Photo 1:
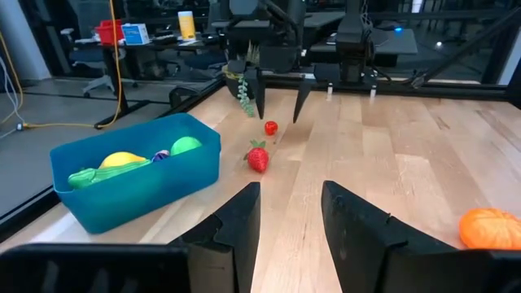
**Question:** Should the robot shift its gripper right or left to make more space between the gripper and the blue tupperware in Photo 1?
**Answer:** right

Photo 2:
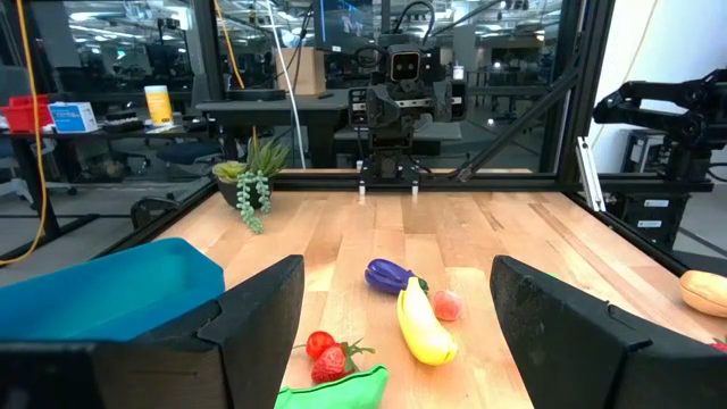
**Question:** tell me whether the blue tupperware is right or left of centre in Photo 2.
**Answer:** left

